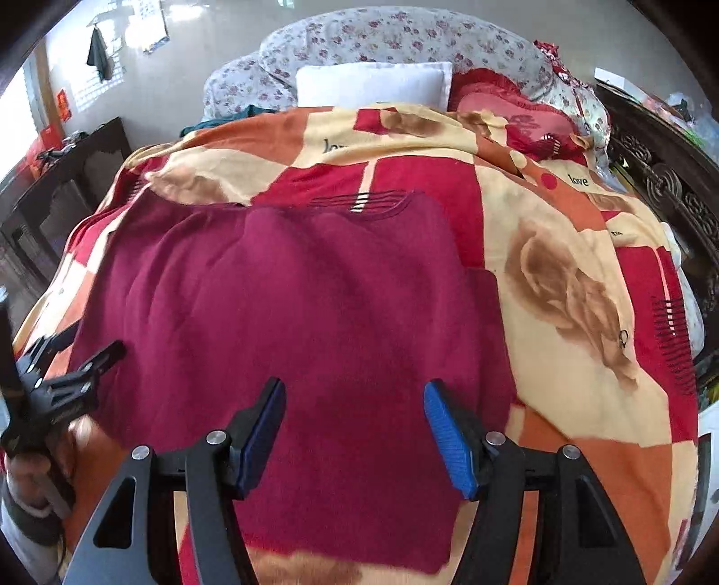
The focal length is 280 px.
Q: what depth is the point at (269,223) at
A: Approximately 208 mm.
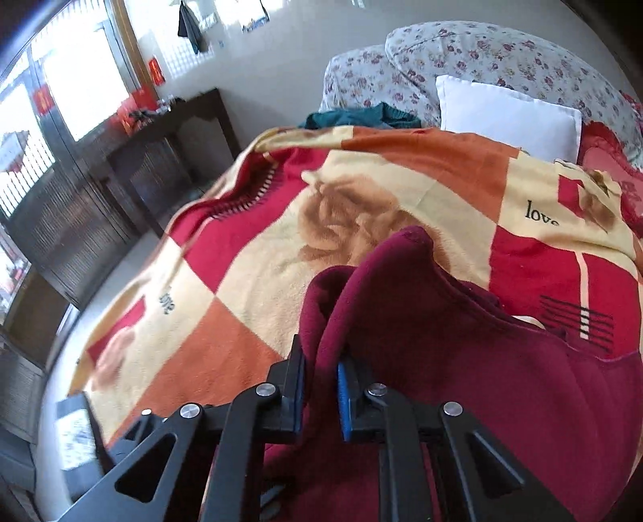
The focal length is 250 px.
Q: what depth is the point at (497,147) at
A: Approximately 257 mm.
